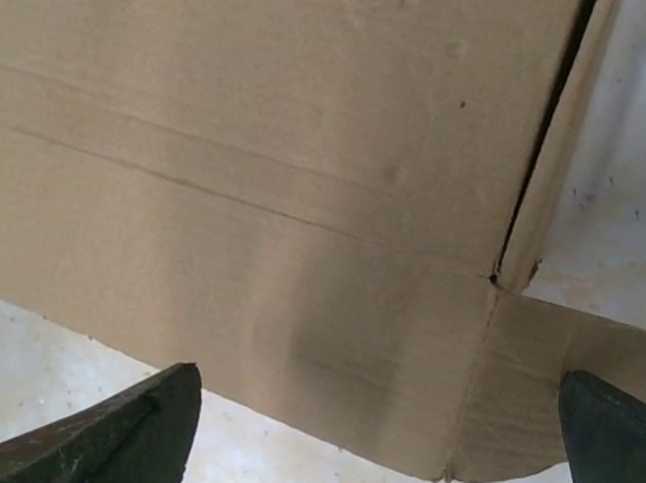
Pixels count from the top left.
(1) State the lateral offset of the box at (x=233, y=130) with respect to the gripper tips.
Solution: left: 3.6 centimetres
(2) How far forward along the tool axis does the box at (x=233, y=130) sit relative to the gripper's fingertips?
Solution: 5.6 centimetres
